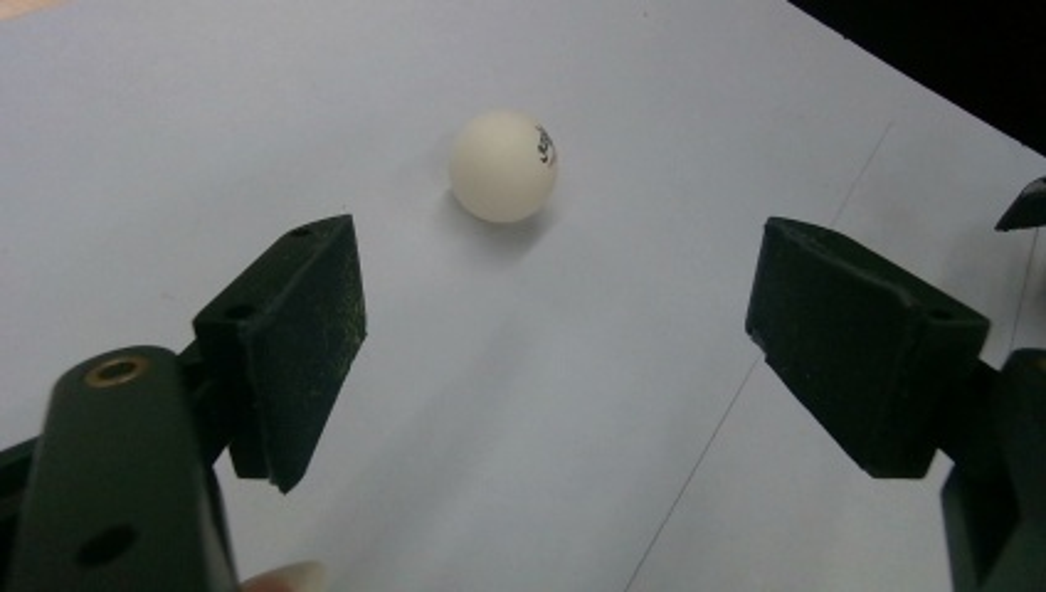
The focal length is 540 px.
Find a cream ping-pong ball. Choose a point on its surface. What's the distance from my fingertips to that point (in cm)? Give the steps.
Where the fingertips would meet: pixel (546, 272), depth ≈ 10.8 cm
Cream ping-pong ball: pixel (502, 161), depth ≈ 17.9 cm
Forward = object depth − fingertip depth = 17.9 − 10.8 = 7.1 cm
Right of the fingertips ≈ -1.2 cm
Down from the fingertips ≈ -4.0 cm
Straight-line distance = √(forward² + right² + down²) = √(7.1² + (-1.2)² + (-4.0)²) = 8.2 cm
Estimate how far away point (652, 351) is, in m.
0.196
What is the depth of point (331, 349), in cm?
9.3
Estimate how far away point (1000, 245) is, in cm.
27.9
